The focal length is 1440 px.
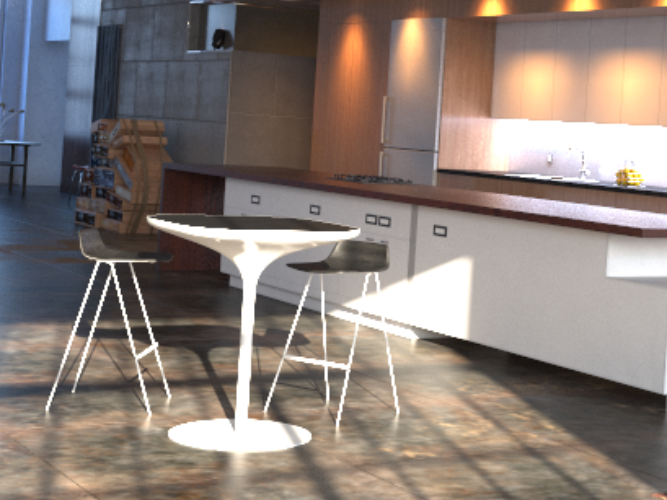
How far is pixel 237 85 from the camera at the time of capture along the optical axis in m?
16.3

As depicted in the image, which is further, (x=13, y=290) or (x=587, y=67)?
(x=587, y=67)

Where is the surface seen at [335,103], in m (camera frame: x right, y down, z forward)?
(0.02, -1.53, 15.10)

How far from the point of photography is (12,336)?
916cm

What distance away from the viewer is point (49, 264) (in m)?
13.3

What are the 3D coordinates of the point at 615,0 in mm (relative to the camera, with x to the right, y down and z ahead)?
(2187, -1945, 11024)

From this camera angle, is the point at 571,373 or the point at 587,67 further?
the point at 587,67

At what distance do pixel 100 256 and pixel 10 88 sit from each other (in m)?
19.5

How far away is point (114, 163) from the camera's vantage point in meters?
17.2

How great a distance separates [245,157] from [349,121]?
1999 millimetres

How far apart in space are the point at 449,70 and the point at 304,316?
11.9 ft

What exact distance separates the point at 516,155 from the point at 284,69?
154 inches

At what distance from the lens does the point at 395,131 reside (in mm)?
13886

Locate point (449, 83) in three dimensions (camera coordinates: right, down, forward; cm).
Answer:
(106, -153, 1328)

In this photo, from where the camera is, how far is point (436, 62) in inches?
523

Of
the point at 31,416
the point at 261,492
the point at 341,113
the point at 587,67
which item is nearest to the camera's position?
the point at 261,492

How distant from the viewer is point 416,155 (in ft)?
44.4

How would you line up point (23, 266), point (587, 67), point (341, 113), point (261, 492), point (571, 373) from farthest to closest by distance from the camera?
1. point (341, 113)
2. point (23, 266)
3. point (587, 67)
4. point (571, 373)
5. point (261, 492)

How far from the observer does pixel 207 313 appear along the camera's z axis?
34.6ft

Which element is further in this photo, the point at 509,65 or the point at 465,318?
the point at 509,65

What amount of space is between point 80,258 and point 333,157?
278 cm

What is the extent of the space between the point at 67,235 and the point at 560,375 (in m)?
8.94

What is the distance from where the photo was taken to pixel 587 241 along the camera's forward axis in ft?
26.1
